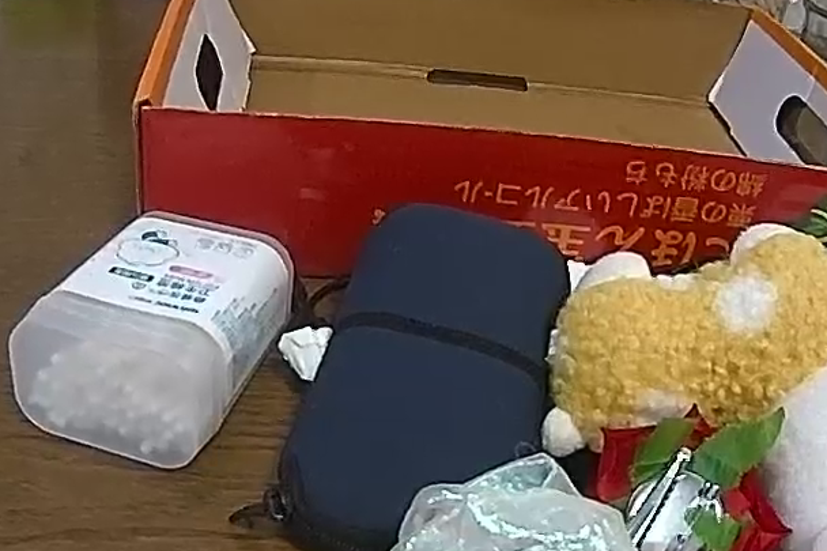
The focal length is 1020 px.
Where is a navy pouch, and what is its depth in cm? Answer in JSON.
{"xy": [415, 387], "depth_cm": 29.6}
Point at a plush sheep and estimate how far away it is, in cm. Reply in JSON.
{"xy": [809, 427], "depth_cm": 27.2}
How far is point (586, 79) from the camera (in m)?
0.58
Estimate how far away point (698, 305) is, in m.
0.29
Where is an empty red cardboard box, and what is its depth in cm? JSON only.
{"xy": [524, 169], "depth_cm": 36.7}
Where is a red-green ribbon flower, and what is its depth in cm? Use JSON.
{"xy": [687, 509], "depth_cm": 27.0}
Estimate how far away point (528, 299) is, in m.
0.33
